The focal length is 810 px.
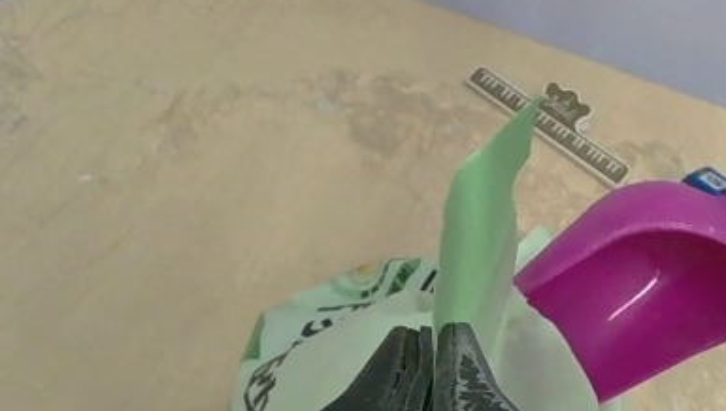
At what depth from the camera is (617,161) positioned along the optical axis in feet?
1.98

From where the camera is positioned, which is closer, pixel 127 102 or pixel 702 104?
pixel 127 102

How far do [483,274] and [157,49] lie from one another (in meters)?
0.51

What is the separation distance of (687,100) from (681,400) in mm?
288

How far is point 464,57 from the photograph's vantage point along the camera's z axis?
0.66 metres

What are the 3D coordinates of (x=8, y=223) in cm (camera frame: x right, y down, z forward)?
(-21.0, 1.1, 52.1)

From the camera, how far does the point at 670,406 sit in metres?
0.48

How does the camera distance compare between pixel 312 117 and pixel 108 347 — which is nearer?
pixel 108 347

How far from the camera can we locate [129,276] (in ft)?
1.66

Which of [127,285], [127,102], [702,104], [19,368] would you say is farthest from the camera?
[702,104]

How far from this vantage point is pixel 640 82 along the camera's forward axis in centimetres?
66.9

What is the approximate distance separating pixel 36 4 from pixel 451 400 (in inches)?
24.49

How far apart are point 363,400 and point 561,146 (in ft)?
1.75

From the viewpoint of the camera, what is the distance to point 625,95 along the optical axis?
0.66 metres

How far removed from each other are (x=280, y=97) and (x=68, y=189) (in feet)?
0.52

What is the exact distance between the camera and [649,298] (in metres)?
0.24

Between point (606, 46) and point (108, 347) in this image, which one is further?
point (606, 46)

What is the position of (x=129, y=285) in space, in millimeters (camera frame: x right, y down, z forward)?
(-135, 47, 502)

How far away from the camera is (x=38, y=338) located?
18.73 inches

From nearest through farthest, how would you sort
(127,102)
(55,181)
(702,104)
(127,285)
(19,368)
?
(19,368) < (127,285) < (55,181) < (127,102) < (702,104)

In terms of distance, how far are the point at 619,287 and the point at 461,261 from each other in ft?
0.30

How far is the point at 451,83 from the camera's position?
642 millimetres

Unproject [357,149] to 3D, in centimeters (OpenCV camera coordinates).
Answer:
(-0.2, -4.0, 58.6)
